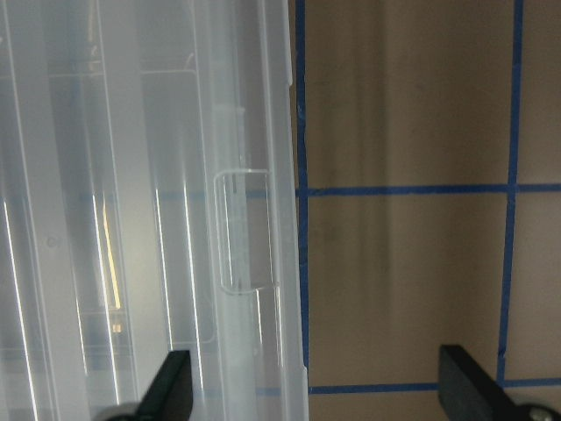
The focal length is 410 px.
viewer distance to point (316, 222) = 45.8 cm
point (313, 147) camera distance = 44.7 cm
camera-to-point (365, 61) distance = 43.6 cm
point (431, 298) z distance from camera = 47.2 cm
estimated 3D distance, point (365, 61) to point (313, 147) = 10.6 cm
point (489, 258) distance from viewpoint = 46.7 cm
